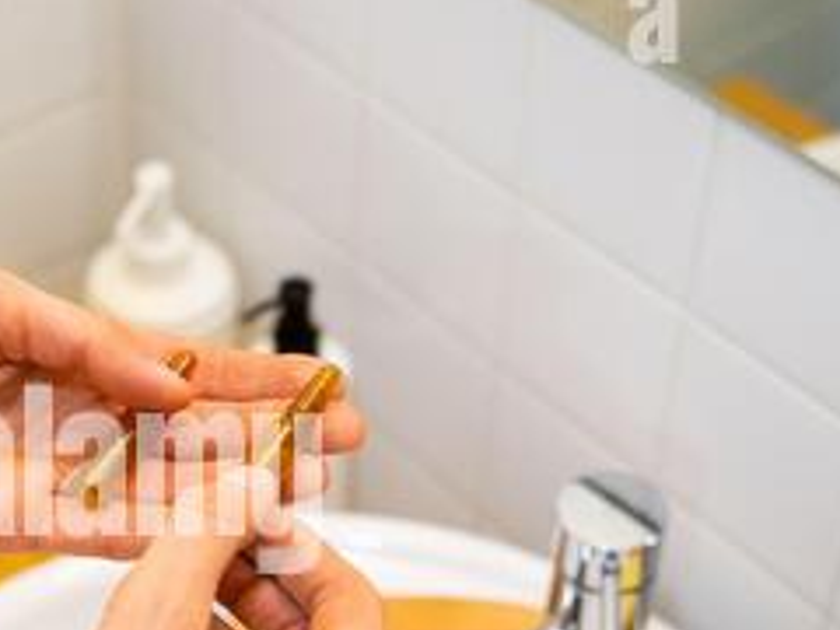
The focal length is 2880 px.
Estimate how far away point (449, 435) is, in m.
1.509
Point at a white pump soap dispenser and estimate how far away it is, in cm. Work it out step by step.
Location: (166, 267)
Edges: (127, 208), (211, 341)
Size in pixels = sqrt((211 - 127)**2 + (341 - 208)**2) = 157 px
Physical size ~ 8.6 cm
Distance = focal length * physical size / size in pixels = 2880 * 8.6 / 157 = 157.8 cm
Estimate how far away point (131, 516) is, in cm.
121.1
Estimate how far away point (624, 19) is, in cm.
128.3
